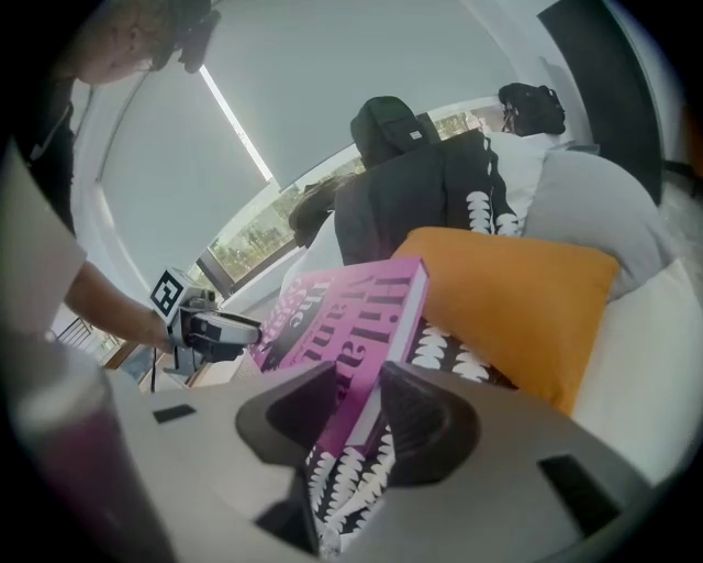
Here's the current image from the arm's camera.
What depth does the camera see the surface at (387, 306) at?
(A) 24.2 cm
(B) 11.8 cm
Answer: B
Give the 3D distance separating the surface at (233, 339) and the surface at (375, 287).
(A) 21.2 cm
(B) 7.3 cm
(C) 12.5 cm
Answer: A
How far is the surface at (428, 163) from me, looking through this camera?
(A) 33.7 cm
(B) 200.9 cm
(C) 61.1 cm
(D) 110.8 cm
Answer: A
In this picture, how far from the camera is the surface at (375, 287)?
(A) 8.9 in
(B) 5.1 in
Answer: B
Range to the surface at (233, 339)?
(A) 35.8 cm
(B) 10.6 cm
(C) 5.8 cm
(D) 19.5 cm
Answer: D
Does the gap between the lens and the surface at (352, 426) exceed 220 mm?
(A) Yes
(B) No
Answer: B
